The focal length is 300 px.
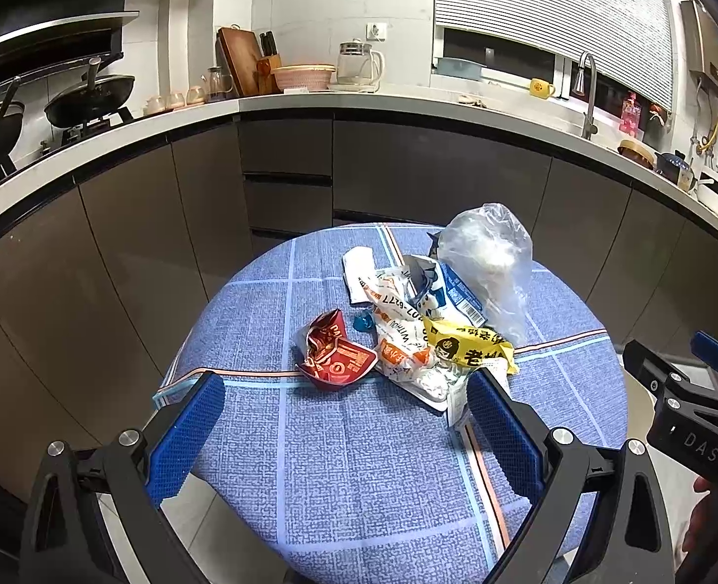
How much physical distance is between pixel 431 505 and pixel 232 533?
807mm

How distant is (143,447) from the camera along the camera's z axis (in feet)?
0.194

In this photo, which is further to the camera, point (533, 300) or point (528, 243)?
point (533, 300)

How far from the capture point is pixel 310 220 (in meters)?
1.067

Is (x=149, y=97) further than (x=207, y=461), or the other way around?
(x=149, y=97)

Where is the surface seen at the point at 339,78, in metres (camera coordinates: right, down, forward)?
(-0.077, -0.931, 1.082)

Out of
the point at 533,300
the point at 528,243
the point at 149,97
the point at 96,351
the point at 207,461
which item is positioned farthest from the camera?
the point at 149,97

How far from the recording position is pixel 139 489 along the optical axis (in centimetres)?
4.4

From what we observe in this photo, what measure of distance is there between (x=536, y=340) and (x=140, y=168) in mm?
884

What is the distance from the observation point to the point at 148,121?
0.519 m

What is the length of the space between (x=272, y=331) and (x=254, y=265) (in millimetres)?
144

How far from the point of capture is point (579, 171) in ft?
2.278

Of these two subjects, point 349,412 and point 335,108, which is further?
point 335,108

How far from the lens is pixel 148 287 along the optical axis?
0.687 m

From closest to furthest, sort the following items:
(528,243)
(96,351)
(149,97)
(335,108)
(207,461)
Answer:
(207,461) → (528,243) → (96,351) → (335,108) → (149,97)

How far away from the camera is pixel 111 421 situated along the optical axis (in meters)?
0.559

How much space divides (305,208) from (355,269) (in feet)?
2.307

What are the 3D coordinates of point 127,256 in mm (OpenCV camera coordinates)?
(-579, -88, 594)

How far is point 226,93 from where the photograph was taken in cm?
102.0

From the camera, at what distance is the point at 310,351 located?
269mm

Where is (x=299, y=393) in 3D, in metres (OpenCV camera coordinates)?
(-0.056, 0.096, 0.272)

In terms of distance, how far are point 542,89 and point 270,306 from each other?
4.959ft

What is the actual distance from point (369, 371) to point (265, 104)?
3.058ft
